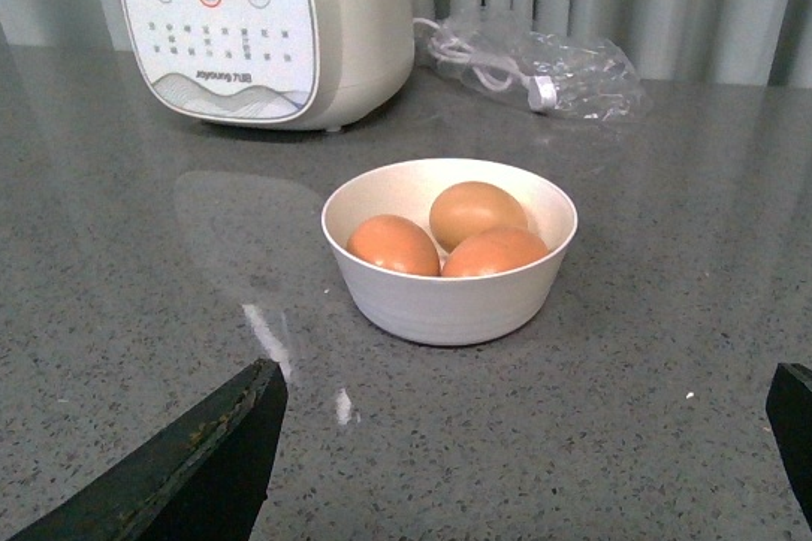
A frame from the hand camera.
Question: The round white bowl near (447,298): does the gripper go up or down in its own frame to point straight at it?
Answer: down

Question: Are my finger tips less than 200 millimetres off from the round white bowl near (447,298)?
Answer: yes

